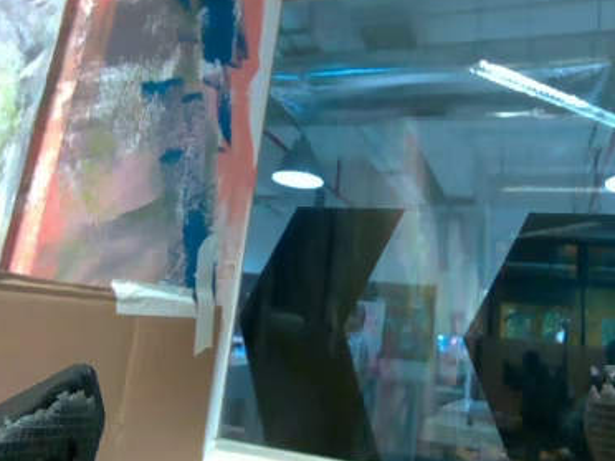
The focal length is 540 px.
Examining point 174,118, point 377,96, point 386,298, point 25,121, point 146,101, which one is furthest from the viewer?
point 377,96

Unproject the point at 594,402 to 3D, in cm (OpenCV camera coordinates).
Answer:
(5.0, 3.0, 9.2)

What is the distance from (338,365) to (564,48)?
2.198 feet

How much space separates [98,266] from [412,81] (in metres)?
0.627

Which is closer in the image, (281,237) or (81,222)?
(81,222)

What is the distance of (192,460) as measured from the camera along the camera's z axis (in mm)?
902

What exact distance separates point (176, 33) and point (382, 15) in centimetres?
41.8

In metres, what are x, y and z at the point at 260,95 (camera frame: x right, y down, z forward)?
(-0.094, -0.275, 1.086)

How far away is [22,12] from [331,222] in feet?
1.902

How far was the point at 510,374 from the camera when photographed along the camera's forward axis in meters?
0.815

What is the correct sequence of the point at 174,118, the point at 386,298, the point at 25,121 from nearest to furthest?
the point at 25,121 → the point at 174,118 → the point at 386,298

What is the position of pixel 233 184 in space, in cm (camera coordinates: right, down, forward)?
(-13.7, -8.8, 101.7)

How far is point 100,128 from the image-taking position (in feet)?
2.336

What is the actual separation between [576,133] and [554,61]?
13.6 centimetres

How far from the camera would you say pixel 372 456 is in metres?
0.871

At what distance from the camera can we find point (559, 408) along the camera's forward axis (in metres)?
0.779

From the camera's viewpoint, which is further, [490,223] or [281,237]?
[281,237]

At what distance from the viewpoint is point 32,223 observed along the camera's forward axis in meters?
0.625

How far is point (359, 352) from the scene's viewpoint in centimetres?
91.7

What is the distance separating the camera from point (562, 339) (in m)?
0.796

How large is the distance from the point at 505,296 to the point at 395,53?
0.496 meters

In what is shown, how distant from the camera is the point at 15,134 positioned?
0.601 metres

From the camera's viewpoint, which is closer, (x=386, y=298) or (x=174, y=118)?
(x=174, y=118)
